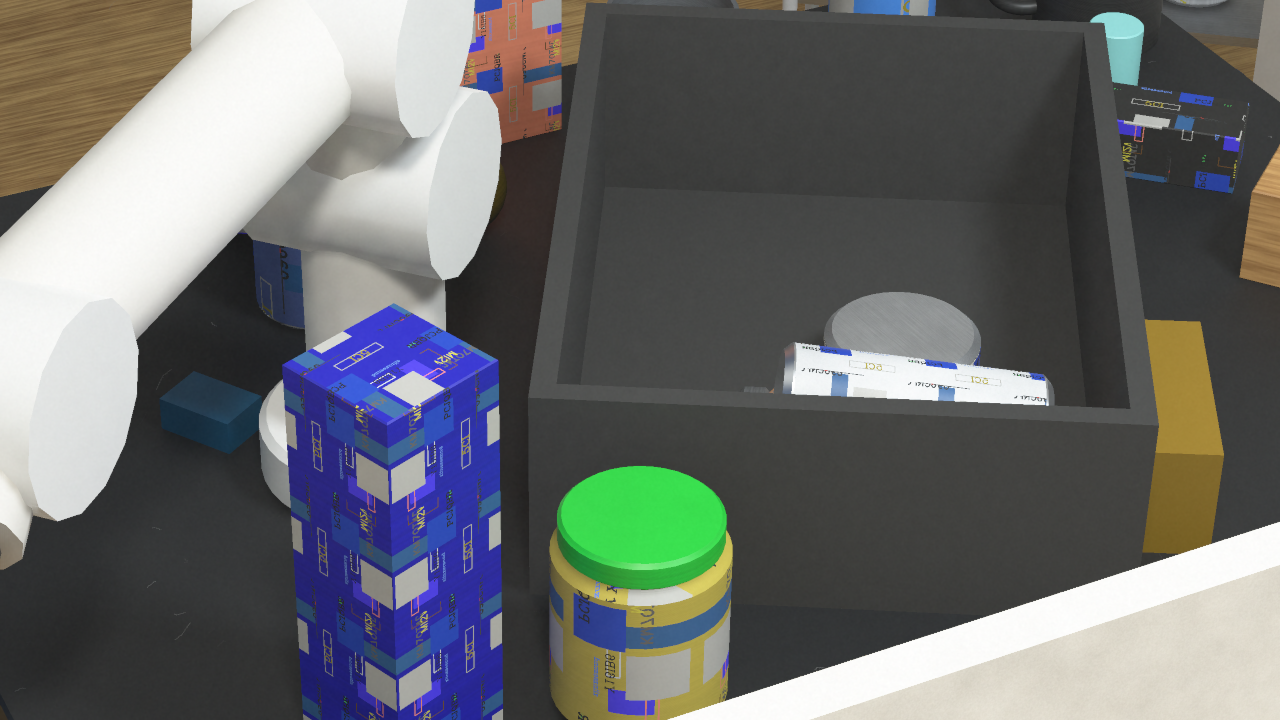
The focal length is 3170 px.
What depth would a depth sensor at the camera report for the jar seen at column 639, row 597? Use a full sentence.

By my estimate, the jar seen at column 639, row 597 is 1.44 meters from the camera.

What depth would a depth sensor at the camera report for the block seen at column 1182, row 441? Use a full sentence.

By my estimate, the block seen at column 1182, row 441 is 1.59 meters from the camera.

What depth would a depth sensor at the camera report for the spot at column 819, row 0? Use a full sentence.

By my estimate, the spot at column 819, row 0 is 3.07 meters from the camera.

